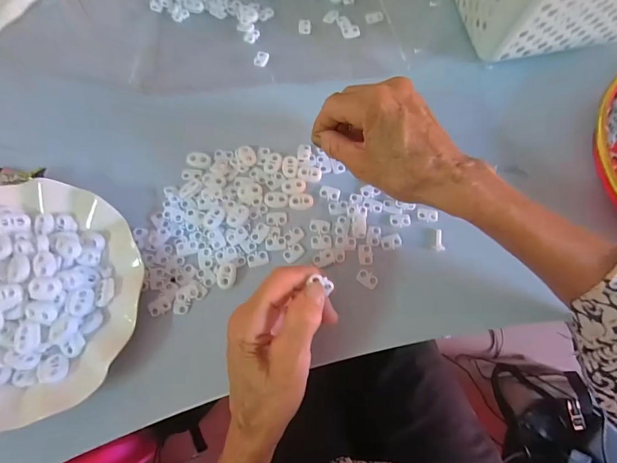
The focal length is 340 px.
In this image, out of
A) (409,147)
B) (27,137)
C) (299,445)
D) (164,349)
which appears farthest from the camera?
(299,445)

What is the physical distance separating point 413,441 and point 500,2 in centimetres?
44.7

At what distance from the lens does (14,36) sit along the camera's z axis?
0.346 m

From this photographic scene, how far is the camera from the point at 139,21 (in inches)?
14.03

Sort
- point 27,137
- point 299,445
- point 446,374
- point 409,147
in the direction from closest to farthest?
point 409,147
point 27,137
point 446,374
point 299,445

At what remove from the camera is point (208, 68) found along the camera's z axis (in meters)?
0.348

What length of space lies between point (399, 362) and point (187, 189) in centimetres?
30.9

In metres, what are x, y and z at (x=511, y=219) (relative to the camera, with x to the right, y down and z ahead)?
(0.129, -0.008, 0.217)

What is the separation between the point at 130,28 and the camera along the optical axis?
1.158 ft

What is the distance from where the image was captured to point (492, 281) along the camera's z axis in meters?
0.288

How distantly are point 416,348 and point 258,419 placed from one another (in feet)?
0.836

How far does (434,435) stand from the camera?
0.381 meters

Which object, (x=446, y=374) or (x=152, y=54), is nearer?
(x=152, y=54)

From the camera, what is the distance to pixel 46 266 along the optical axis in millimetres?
262

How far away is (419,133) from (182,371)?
26.4 cm

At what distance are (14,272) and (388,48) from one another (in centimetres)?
38.8

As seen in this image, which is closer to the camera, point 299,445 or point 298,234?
point 298,234

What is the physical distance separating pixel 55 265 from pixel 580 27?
51.1cm

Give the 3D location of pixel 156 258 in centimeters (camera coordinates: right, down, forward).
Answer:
(-13.1, 2.3, 29.3)

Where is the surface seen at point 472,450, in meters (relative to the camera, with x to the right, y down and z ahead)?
(0.181, 0.243, 0.378)

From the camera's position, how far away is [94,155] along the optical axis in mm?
328

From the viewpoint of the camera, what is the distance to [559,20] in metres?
0.306

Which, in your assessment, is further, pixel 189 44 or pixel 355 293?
pixel 189 44
